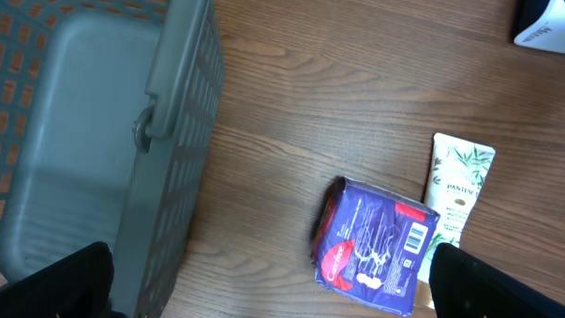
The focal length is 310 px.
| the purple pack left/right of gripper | Right |
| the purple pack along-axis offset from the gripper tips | 20.4 cm |
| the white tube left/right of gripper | Right |
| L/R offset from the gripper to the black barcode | 17.5 cm to the right |
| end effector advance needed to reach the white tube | 27.1 cm |
